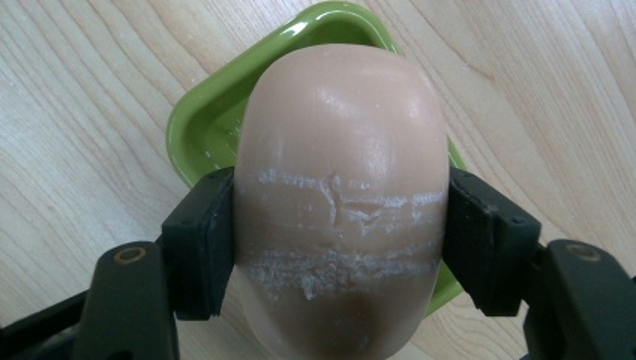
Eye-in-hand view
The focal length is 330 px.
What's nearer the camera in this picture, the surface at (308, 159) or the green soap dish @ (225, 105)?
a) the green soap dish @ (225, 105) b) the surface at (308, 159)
b)
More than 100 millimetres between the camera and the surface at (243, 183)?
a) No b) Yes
a)
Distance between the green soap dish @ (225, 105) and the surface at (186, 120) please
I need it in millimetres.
21 millimetres
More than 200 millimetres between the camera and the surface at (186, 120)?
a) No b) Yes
a)
